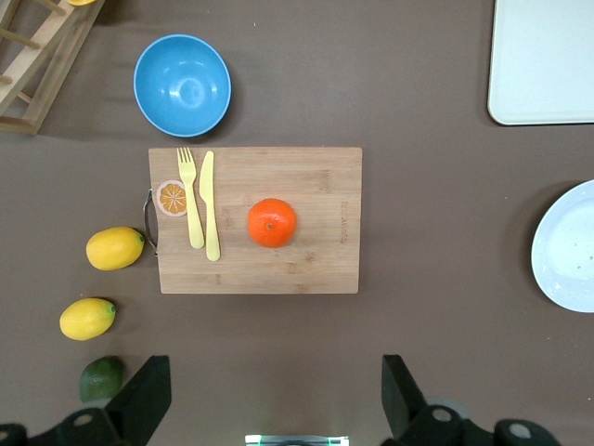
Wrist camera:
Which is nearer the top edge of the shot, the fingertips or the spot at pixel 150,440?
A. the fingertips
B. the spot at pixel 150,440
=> A.
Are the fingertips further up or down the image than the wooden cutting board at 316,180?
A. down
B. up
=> A.
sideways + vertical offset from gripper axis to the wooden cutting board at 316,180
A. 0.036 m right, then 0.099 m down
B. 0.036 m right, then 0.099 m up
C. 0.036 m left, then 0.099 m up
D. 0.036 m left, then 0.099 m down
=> B.
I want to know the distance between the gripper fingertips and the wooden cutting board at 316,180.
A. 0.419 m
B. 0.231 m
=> A.
